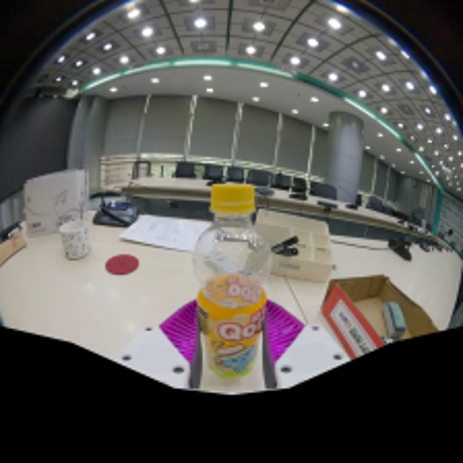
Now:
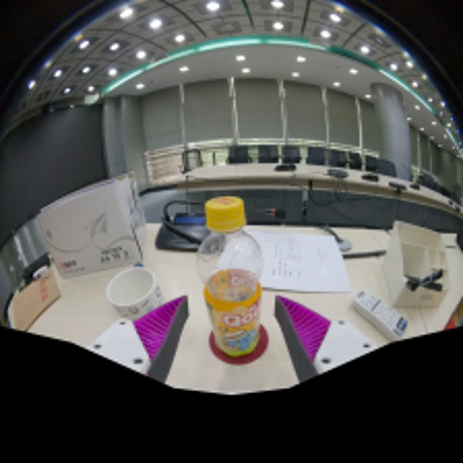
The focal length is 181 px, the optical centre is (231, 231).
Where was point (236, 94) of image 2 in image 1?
[195, 111]
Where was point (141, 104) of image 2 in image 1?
[109, 108]
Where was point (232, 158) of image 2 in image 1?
[178, 172]
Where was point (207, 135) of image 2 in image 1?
[160, 148]
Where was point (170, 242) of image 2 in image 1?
[102, 219]
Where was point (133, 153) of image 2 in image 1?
[91, 156]
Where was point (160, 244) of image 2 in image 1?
[95, 221]
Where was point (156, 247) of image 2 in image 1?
[92, 222]
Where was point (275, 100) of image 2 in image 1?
[231, 122]
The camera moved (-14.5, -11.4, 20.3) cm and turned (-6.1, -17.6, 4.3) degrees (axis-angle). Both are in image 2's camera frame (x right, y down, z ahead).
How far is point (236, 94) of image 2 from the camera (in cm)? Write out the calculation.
In image 1: (195, 111)
Lens distortion: too large to triangulate
Depth ≈ 386.0 cm
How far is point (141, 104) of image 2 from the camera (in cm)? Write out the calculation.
In image 1: (109, 108)
Lens distortion: too large to triangulate
Depth ≈ 376.1 cm
